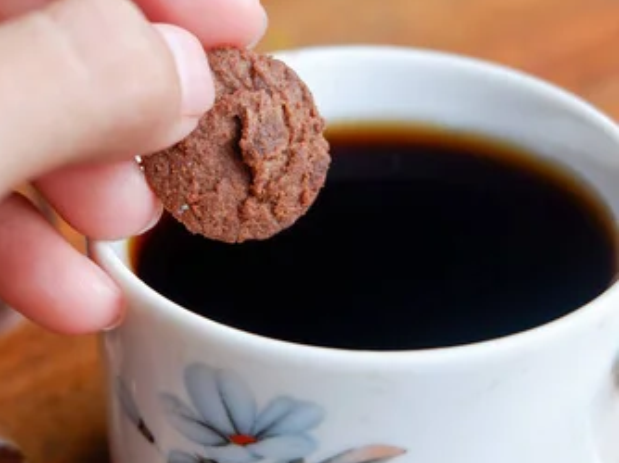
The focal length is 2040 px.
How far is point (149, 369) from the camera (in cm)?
28.6
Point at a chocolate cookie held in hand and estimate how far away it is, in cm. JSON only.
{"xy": [245, 154], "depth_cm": 29.2}
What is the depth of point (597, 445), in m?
0.29
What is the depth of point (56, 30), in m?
0.25
